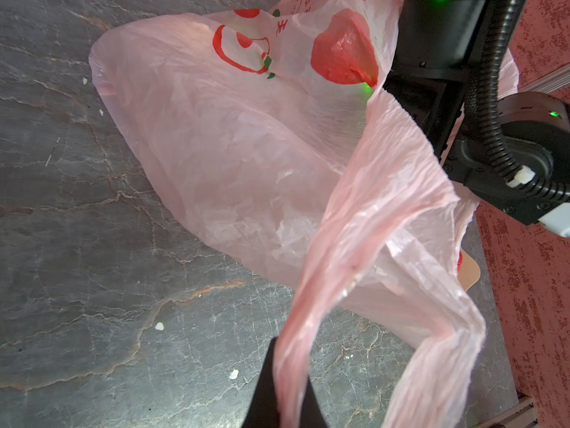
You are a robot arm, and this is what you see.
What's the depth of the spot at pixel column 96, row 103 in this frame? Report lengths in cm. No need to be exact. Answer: Approx. 21 centimeters
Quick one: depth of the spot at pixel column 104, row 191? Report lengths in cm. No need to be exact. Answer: Approx. 20 centimeters
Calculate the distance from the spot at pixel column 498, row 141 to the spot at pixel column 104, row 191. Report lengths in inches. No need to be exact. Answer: Approx. 11 inches
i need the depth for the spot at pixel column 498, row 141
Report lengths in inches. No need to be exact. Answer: Approx. 6 inches
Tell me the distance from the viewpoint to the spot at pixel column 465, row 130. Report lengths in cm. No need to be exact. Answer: Approx. 17 centimeters
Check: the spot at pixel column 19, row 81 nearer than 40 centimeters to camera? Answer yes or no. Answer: Yes
